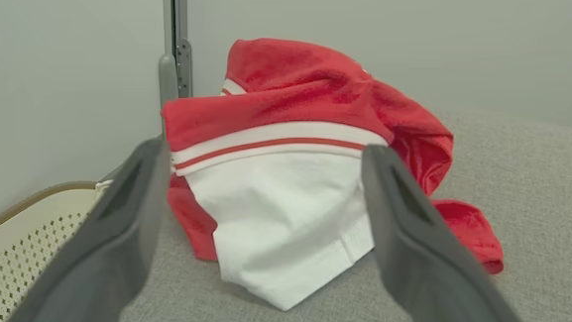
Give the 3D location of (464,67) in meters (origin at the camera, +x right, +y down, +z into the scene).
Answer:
(0.309, -0.163, 0.860)

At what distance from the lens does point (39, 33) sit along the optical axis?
0.604m

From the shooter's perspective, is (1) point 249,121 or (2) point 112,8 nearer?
(1) point 249,121

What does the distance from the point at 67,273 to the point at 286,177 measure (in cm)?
21.9

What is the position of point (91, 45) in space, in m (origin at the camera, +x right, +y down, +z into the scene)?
(-0.295, -0.177, 0.709)

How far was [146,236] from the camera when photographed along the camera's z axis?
0.283 feet

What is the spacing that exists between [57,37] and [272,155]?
0.489 metres

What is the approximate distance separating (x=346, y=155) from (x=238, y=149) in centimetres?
6.6

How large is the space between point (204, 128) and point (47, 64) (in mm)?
454

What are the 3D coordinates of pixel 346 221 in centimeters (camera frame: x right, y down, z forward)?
(3.6, 3.6, 29.9)

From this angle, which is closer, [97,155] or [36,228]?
[36,228]

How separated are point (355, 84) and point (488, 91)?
2.179 ft

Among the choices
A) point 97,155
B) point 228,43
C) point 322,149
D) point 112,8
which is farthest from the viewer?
point 228,43

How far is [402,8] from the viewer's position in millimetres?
844

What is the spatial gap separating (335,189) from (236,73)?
0.428ft

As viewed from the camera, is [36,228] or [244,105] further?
[36,228]

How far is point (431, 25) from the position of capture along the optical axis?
0.842 meters

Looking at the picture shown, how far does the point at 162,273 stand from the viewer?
30.0 centimetres

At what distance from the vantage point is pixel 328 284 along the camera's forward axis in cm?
29.5

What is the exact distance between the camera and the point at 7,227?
622 mm

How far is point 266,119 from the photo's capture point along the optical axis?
11.64 inches

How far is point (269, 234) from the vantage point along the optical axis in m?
0.278

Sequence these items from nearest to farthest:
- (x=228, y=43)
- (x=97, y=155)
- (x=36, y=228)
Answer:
(x=36, y=228)
(x=97, y=155)
(x=228, y=43)
